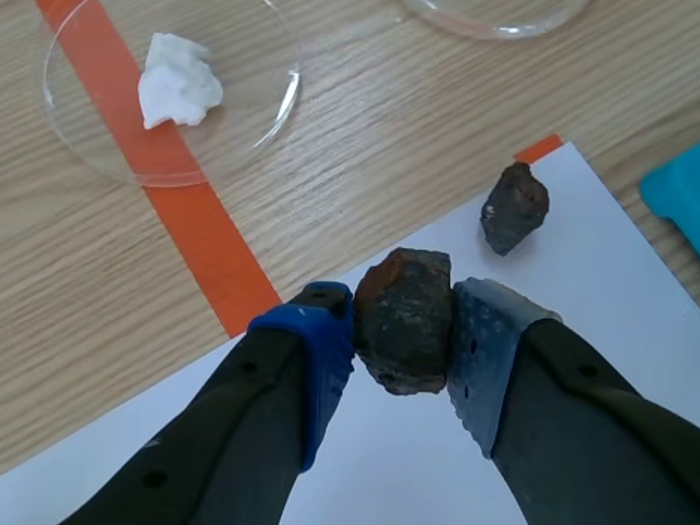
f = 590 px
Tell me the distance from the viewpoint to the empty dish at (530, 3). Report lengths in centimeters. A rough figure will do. 23 cm
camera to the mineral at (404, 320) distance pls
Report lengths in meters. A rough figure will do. 0.12 m
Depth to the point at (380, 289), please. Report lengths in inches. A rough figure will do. 5 in
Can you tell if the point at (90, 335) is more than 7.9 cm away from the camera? yes
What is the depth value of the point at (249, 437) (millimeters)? 86 mm
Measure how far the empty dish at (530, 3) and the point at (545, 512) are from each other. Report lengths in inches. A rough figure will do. 8 in
